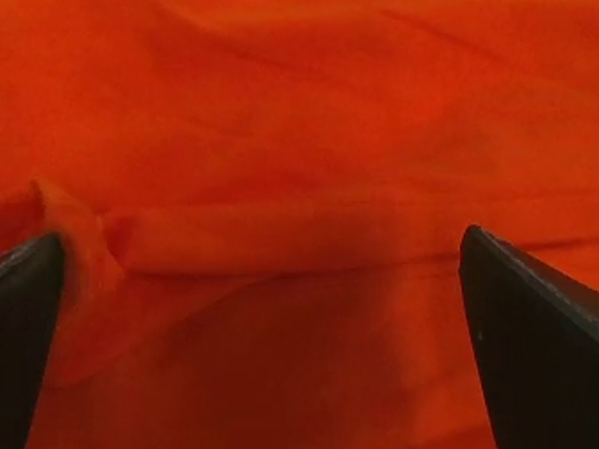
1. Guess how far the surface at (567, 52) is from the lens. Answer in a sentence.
The surface at (567, 52) lies at roughly 20.7 centimetres from the camera.
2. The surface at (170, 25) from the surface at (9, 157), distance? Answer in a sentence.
The estimated distance from the surface at (9, 157) to the surface at (170, 25) is 5.8 centimetres.
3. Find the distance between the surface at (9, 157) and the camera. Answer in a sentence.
Judging by eye, the surface at (9, 157) is 17.7 centimetres from the camera.
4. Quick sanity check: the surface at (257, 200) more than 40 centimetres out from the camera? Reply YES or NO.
NO
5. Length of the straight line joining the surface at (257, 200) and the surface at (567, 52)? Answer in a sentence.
Measured point to point, the surface at (257, 200) and the surface at (567, 52) are 10.5 centimetres apart.
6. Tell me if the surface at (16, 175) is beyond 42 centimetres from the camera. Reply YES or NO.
NO
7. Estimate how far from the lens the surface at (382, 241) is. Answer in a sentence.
From the viewpoint of this photo, the surface at (382, 241) is 18.2 centimetres away.
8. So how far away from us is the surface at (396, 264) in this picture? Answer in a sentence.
Relative to the camera, the surface at (396, 264) sits at a depth of 18.3 centimetres.
